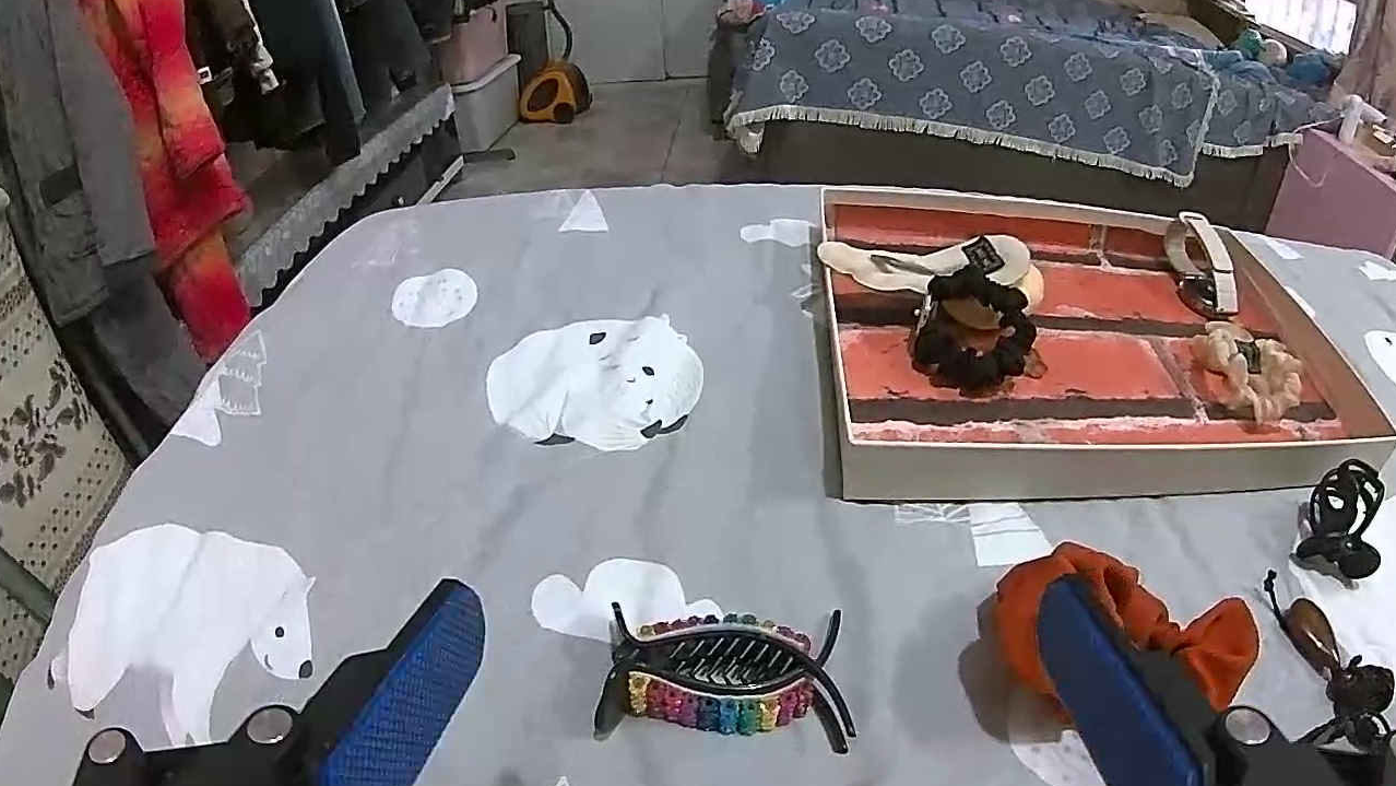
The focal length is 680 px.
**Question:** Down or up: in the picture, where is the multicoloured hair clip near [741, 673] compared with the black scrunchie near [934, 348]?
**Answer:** down

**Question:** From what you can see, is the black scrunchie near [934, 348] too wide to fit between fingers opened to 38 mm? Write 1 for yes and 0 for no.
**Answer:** 1

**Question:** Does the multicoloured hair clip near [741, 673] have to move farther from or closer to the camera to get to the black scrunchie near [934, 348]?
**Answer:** farther

